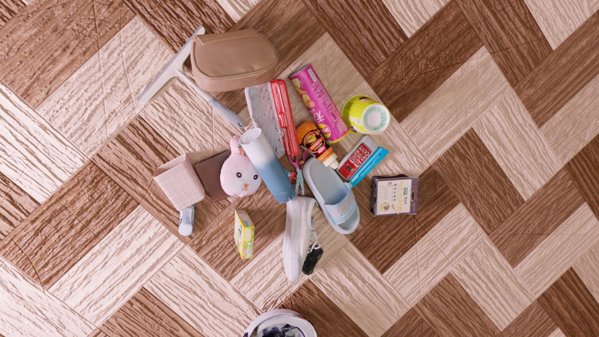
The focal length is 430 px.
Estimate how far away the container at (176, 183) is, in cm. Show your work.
Edges: (167, 162), (190, 205)
True span across the line of sight ≈ 12.6 cm
Span in pixels = √((190 - 167)² + (205 - 162)²) = 49 px
Distance = focal length · true span / span in pixels = 430 · 12.6 / 49 = 110.6 cm
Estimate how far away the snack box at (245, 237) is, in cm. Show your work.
Edges: (244, 209), (244, 259)
True span across the line of sight ≈ 13.1 cm
Span in pixels = 259 - 209 = 50 px
Distance = focal length · true span / span in pixels = 430 · 13.1 / 50 = 112.7 cm
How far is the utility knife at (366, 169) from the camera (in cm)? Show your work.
Edges: (350, 183), (385, 149)
True span across the line of sight ≈ 14.2 cm
Span in pixels = √((385 - 350)² + (183 - 149)²) = 49 px
Distance = focal length · true span / span in pixels = 430 · 14.2 / 49 = 124.6 cm
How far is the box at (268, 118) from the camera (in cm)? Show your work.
Edges: (274, 79), (291, 157)
True span across the line of sight ≈ 20.6 cm
Span in pixels = √((291 - 274)² + (157 - 79)²) = 80 px
Distance = focal length · true span / span in pixels = 430 · 20.6 / 80 = 110.7 cm
